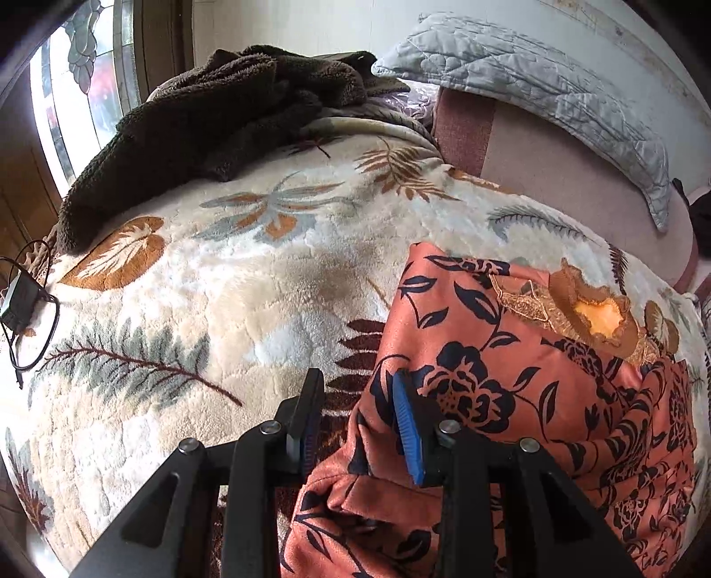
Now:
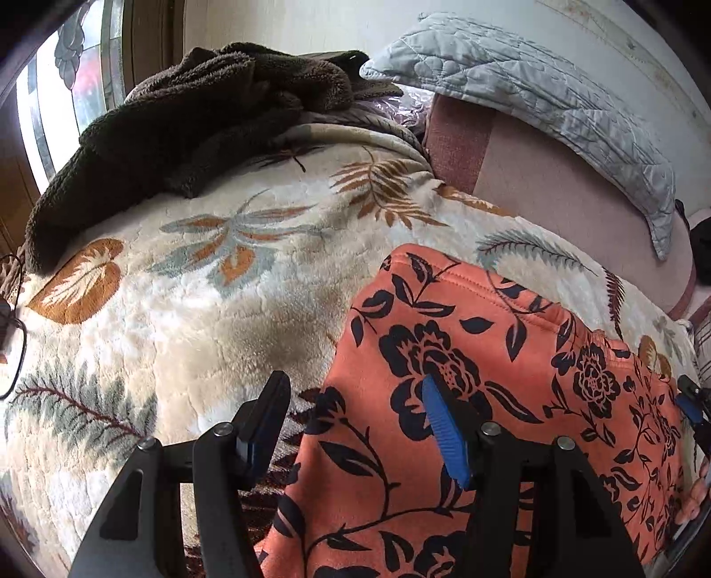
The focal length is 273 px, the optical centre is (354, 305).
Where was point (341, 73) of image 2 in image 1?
[353, 71]
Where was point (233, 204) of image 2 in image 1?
[269, 184]
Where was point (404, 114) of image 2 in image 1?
[413, 107]
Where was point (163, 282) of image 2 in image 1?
[210, 244]
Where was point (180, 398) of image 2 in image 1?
[237, 330]
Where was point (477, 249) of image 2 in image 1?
[488, 218]
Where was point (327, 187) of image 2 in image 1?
[352, 169]
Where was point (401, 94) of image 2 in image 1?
[408, 89]
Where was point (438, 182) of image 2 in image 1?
[448, 167]
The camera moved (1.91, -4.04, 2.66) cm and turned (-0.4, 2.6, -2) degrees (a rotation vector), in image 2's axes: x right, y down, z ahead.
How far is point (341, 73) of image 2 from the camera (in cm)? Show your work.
In image 1: (353, 71)
Lens distortion: too large to triangulate
Depth ≈ 32.0 cm
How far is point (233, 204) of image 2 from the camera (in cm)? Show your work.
In image 1: (269, 184)
Lens distortion: too large to triangulate
Depth ≈ 24.7 cm
